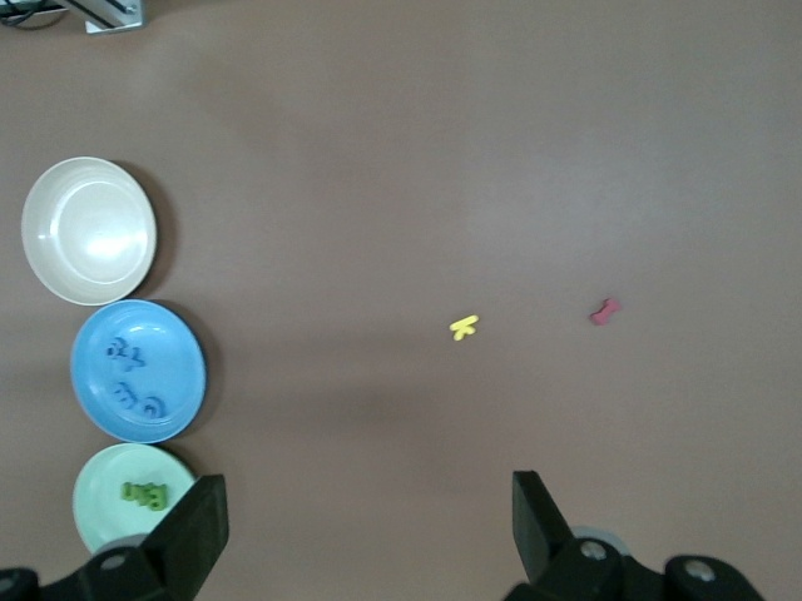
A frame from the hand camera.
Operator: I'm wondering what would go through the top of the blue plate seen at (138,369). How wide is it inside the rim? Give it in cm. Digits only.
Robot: 18.6
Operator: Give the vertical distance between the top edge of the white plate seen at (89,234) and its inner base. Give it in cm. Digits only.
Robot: 2.2
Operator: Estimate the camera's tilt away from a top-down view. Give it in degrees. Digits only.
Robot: 10
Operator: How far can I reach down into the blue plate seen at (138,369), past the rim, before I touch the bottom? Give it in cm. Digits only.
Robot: 2.0
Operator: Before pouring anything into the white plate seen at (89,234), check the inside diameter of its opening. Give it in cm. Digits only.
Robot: 17.9
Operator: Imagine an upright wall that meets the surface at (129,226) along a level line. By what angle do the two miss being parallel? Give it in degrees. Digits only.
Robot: 88
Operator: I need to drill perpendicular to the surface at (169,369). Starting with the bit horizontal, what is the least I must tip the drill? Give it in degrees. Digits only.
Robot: 89
